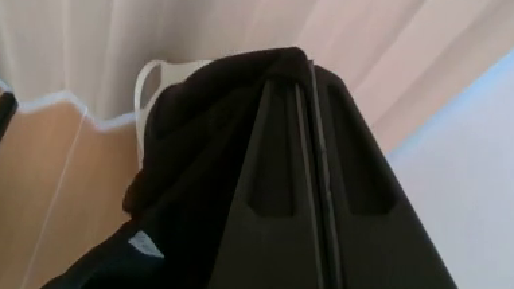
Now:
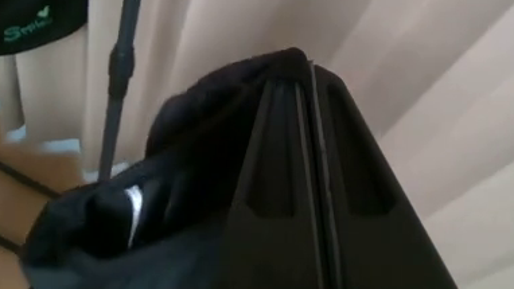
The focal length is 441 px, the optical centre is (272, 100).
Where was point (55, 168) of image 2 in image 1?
out of view
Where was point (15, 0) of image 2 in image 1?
out of view
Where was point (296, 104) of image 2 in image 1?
on the gripper
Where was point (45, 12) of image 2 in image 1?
out of view
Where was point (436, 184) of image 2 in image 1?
out of view
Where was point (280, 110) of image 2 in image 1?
on the gripper
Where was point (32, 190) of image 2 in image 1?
out of view
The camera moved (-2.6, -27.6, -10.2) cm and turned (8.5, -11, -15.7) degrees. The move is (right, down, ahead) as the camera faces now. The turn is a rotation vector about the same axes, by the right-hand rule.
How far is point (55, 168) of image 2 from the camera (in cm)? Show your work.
Match in image 1: out of view, so can't triangulate
Depth ~ 131.2 cm
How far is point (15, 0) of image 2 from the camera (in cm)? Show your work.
Match in image 1: out of view, so can't triangulate
Depth ~ 72.7 cm
